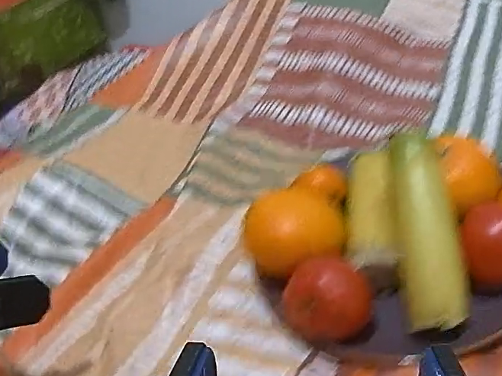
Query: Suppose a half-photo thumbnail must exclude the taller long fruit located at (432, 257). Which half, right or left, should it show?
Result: left
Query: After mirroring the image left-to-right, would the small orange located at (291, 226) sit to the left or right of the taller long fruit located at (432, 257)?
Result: right
